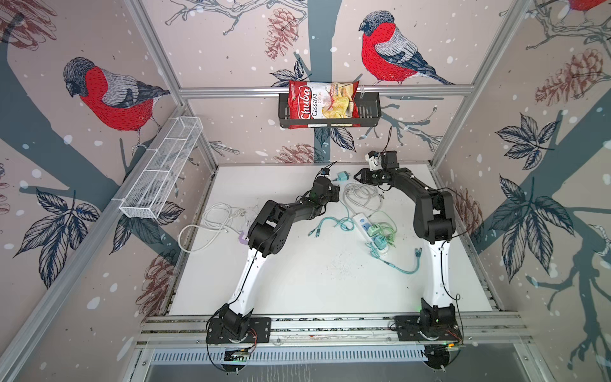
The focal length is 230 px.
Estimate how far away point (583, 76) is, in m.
0.574
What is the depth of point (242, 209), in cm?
104.5
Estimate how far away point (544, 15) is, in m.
0.682
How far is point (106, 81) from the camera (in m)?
0.653
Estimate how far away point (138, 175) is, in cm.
71.0
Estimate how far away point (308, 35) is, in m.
0.848
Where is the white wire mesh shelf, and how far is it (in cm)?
(163, 165), 81.1 cm
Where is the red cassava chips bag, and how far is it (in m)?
(307, 100), 0.908 m
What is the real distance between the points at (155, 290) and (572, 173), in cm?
131.2
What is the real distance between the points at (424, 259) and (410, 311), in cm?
24.9
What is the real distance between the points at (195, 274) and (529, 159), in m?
1.209
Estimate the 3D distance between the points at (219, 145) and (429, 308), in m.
1.124
